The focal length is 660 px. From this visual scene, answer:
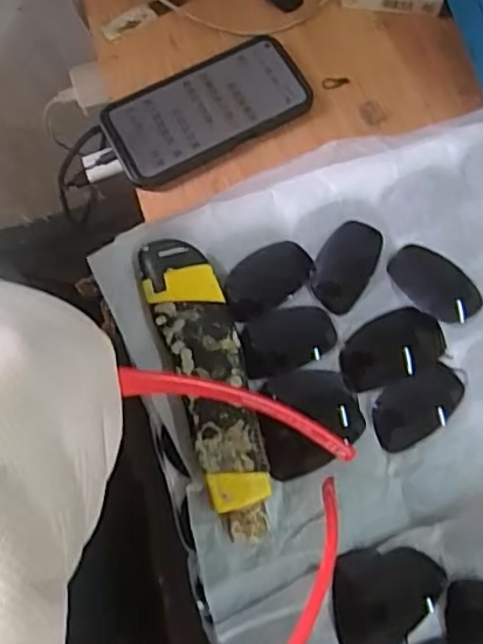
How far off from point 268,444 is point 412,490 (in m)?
0.080

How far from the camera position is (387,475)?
0.360m

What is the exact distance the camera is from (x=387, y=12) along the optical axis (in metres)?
0.552

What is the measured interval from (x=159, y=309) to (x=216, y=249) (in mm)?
49

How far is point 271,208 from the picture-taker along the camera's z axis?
0.386 m

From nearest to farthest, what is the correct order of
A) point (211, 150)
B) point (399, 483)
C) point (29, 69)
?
point (399, 483) → point (211, 150) → point (29, 69)

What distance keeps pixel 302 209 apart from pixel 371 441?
13.6 cm

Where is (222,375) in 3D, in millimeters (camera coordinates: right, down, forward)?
(-9, 26, 352)

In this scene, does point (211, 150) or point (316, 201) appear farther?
point (211, 150)

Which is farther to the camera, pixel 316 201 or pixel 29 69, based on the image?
pixel 29 69

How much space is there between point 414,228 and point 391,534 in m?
0.167

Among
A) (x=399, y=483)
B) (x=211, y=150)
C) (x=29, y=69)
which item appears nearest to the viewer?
(x=399, y=483)

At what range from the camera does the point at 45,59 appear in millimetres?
787

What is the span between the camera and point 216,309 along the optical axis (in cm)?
35.9

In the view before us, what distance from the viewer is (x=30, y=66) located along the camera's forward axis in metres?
0.794

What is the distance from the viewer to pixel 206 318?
0.357 m

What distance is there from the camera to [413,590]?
0.370 meters

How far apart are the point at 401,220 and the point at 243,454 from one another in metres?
0.160

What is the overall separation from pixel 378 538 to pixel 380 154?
218mm

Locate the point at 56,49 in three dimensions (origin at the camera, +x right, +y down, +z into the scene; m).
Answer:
(-0.222, -0.327, 0.774)

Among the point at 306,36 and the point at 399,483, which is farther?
the point at 306,36

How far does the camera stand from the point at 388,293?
0.374m

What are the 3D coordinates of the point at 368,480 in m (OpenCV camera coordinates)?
(0.068, 0.082, 0.360)
